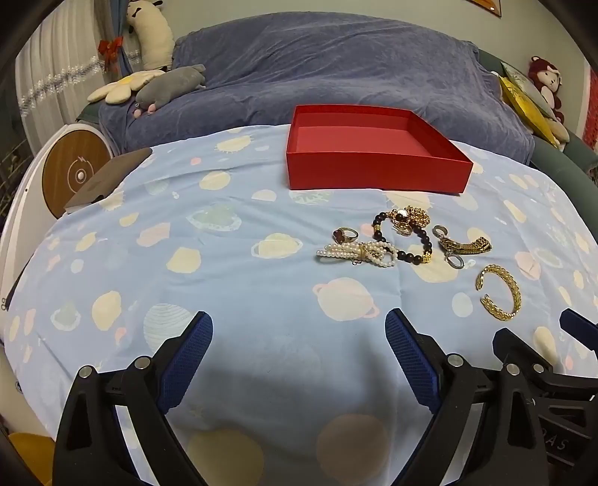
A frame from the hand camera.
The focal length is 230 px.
Q1. What's the distance to the planet-print cloth seen at x=231, y=268 from the camera position?
A1. 19 centimeters from the camera.

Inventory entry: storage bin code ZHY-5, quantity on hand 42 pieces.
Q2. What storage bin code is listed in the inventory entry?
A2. The storage bin code is ZHY-5.

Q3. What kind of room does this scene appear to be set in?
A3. It appears to be a living room with a covered sofa along the back.

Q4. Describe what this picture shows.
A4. Several pieces of jewelry and an open red box rest on a light blue patterned cloth, with dark gripper jaws in the foreground and a sofa holding plush toys behind.

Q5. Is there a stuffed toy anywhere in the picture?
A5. Yes, there are stuffed toys in the background.

Q6. Say which is nearer to the lens: the point at x=281, y=267 or the point at x=348, y=350.
A6. It looks like the point at x=348, y=350 is nearer.

Q7. Tell me the distance from the viewpoint to the point at x=219, y=269.
A7. Approximately 19 centimeters.

